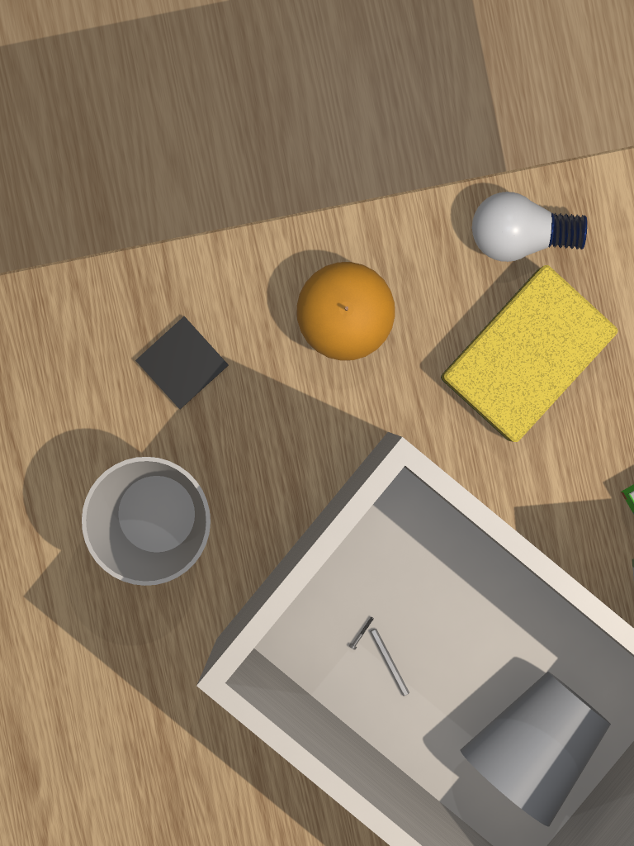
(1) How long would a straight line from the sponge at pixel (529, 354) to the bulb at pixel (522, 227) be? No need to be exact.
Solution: 0.1 m
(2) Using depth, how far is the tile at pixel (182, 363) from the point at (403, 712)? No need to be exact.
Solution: 0.3 m
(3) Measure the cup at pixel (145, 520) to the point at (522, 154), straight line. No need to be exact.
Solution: 1.1 m
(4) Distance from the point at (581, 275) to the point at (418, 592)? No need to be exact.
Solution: 0.3 m
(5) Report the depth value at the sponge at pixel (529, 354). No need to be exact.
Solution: 1.3 m
